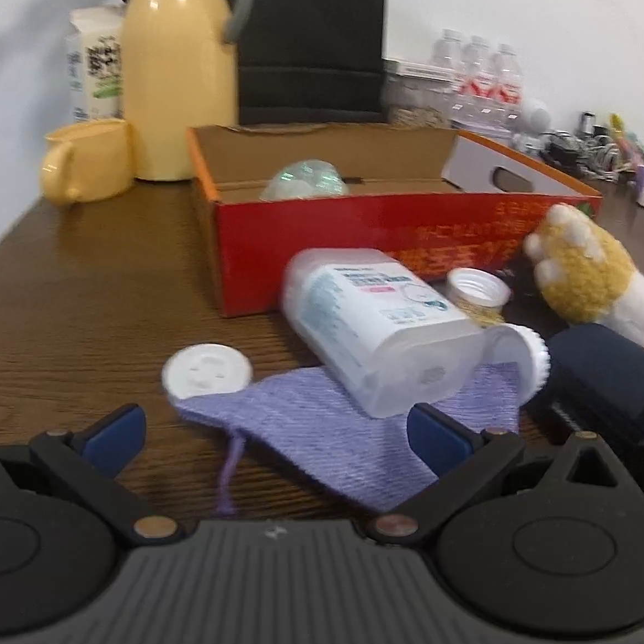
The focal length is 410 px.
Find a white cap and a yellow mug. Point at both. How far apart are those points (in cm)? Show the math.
White cap: at (208, 369), depth ~ 19.1 cm
Yellow mug: at (88, 162), depth ~ 37.9 cm
Gap in the image plane ~ 24.3 cm
Depth gap = 37.9 - 19.1 = 18.8 cm
Distance = sqrt(gap in the image plane**2 + depth gap**2) = sqrt(24.3**2 + 18.8**2) = 30.7 cm
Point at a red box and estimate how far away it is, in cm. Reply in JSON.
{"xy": [440, 199], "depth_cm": 22.2}
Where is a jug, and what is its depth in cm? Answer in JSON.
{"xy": [180, 32], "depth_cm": 35.5}
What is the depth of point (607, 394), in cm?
13.4
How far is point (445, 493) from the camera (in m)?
0.07
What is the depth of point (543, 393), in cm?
16.7
